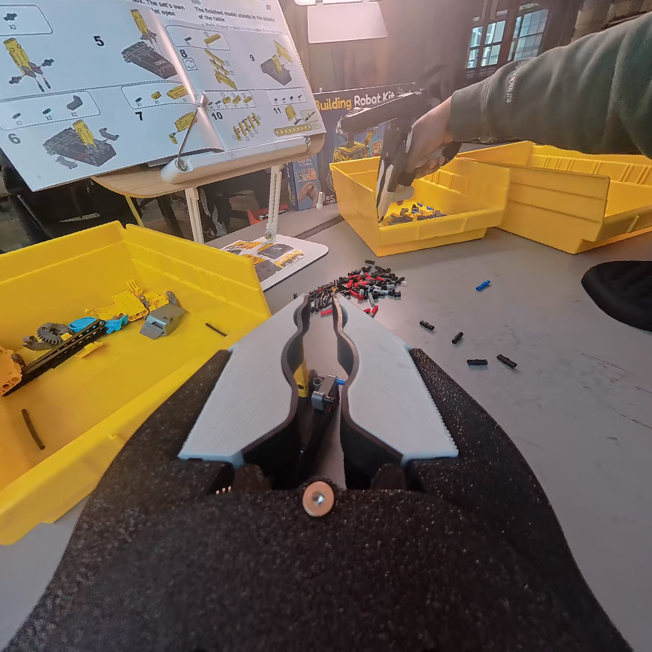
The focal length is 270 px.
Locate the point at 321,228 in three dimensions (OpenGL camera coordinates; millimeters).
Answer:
(-10, 208, -581)

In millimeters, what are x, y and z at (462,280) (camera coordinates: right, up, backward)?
(182, 61, -365)

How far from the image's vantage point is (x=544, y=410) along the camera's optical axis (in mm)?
208

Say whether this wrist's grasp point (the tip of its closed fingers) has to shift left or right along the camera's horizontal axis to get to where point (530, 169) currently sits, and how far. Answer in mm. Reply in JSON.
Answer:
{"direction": "right", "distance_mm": 297}

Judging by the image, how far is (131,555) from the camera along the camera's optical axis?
45 millimetres

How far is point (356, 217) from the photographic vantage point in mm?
480

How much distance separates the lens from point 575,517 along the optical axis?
155 millimetres

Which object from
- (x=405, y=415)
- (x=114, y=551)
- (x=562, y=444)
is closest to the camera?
(x=114, y=551)

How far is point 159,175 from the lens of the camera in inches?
11.01

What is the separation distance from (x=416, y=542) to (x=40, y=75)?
38.5cm

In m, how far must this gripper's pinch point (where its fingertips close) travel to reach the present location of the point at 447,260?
0.329

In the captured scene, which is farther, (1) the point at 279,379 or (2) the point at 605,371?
(2) the point at 605,371

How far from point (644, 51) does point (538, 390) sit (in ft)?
1.135

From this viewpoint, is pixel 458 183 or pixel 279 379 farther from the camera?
pixel 458 183

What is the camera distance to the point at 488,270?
0.378 metres

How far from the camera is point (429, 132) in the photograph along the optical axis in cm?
42.3

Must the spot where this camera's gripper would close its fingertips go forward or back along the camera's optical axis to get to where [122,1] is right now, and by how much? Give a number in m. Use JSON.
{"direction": "forward", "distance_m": 0.094}

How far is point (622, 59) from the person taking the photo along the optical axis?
27.4 centimetres

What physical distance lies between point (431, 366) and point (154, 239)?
352 mm

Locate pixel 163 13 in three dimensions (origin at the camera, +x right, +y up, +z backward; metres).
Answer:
(-0.169, 0.324, -0.284)

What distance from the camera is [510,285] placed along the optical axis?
0.344m

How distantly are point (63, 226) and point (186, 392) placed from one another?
2.494 meters

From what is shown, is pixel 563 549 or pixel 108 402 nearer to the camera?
pixel 563 549

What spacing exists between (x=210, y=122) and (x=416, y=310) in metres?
0.314

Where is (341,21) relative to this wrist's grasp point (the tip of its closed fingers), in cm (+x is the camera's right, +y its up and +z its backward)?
(3.2, 63.3, -42.8)

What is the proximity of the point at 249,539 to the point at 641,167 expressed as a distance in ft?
2.282

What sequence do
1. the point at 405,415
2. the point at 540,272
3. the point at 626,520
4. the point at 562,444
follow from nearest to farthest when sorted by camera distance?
1. the point at 405,415
2. the point at 626,520
3. the point at 562,444
4. the point at 540,272
